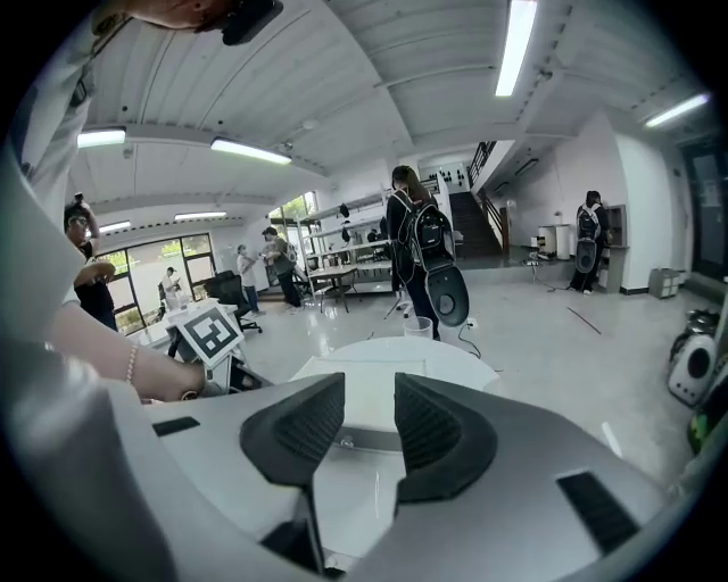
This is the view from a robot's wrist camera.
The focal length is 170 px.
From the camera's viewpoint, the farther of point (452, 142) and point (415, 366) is point (452, 142).
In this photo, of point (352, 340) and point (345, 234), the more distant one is point (345, 234).
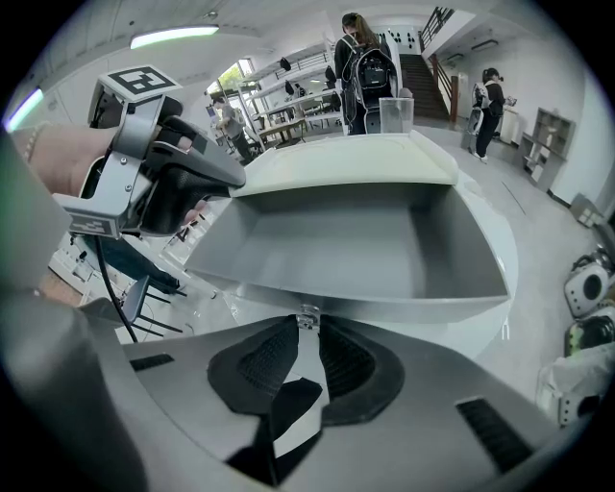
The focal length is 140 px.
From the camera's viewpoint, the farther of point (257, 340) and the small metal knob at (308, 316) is the small metal knob at (308, 316).
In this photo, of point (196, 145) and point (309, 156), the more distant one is point (309, 156).
